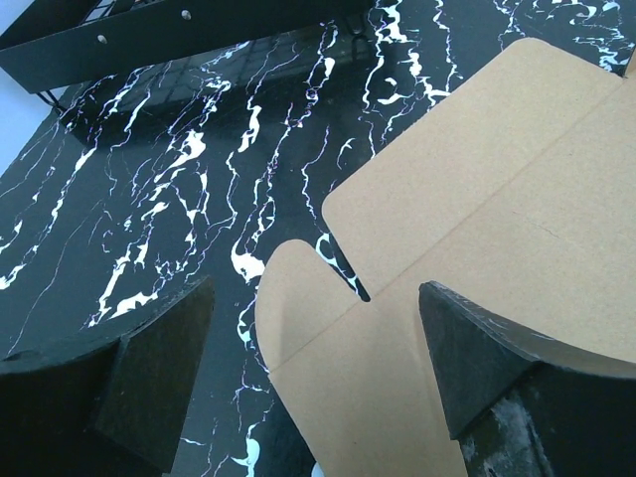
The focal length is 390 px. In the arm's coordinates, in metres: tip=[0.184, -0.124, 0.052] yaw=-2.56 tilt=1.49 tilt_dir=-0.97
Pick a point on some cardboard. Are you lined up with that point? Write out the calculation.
Cardboard: at (502, 199)
Going straight down, the gripper lands at: (343, 335)
Offset right in the picture ≈ 0.084 m
Offset up in the picture ≈ 0.057 m
Picture right, in the arm's axes = (cos(yaw), sin(yaw)) = (cos(-2.56), sin(-2.56)) = (-0.836, -0.549)
Picture up, in the arm's axes = (-sin(yaw), cos(yaw)) = (0.549, -0.836)
Move = offset right × picture right + offset up × picture up = 0.084 × (-0.836, -0.549) + 0.057 × (0.549, -0.836) = (-0.039, -0.094) m
Target = tip + move = (0.184, -0.124) + (-0.039, -0.094) = (0.145, -0.218) m
Length of the move = √((-0.039)² + (-0.094)²) = 0.102 m
Lined up (within 0.02 m)? 0.102 ≥ 0.02, so no
